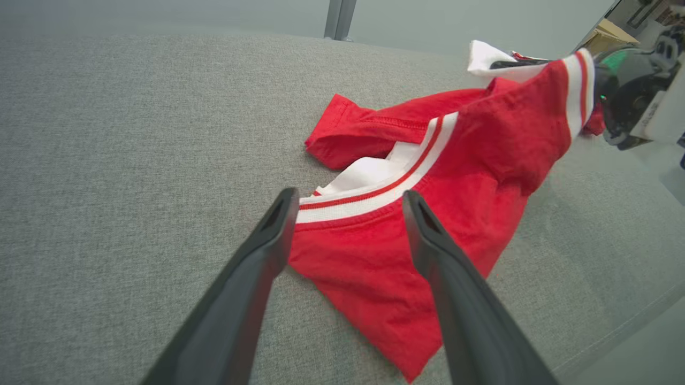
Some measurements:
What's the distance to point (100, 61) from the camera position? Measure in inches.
8.5 inches.
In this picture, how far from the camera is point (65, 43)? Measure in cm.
21.8 centimeters.
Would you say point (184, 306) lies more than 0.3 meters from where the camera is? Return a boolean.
False
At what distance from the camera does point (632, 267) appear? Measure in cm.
24.9 centimeters.
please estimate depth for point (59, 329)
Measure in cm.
11.5 centimeters.
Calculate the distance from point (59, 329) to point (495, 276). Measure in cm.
26.7 centimeters.
